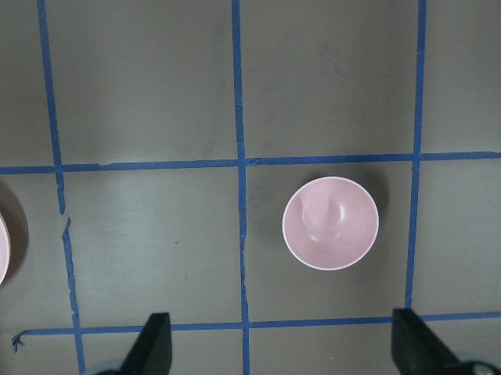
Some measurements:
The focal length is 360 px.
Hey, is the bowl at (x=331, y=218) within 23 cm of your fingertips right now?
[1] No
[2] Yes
[1]
